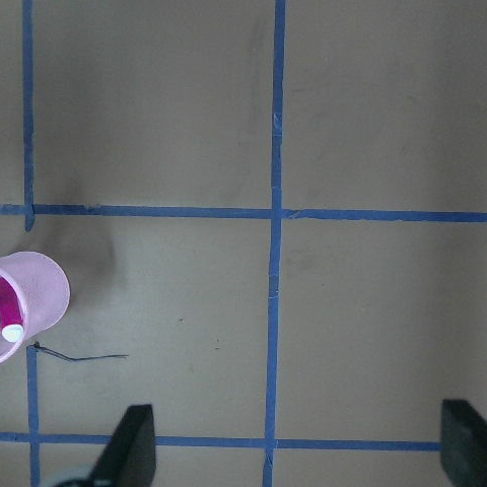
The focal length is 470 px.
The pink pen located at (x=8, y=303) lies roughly 327 millimetres from the fingertips.
